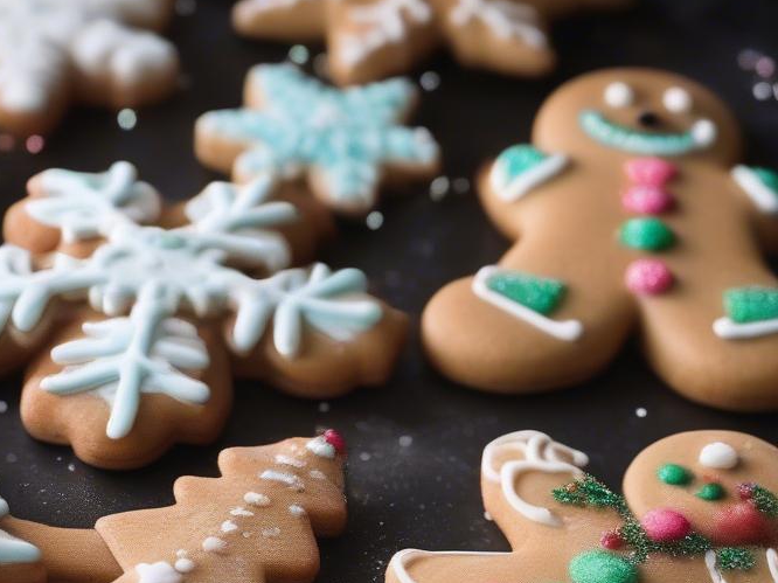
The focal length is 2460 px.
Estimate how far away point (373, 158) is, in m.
0.45
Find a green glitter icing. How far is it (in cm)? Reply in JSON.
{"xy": [528, 290], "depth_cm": 41.6}
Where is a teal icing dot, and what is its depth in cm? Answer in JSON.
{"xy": [604, 571], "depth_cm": 37.7}
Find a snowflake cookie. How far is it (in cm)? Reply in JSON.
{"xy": [147, 310], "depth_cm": 40.8}
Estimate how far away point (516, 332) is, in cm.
41.3
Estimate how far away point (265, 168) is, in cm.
44.0
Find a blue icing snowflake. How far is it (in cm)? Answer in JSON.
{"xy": [324, 136], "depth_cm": 44.6}
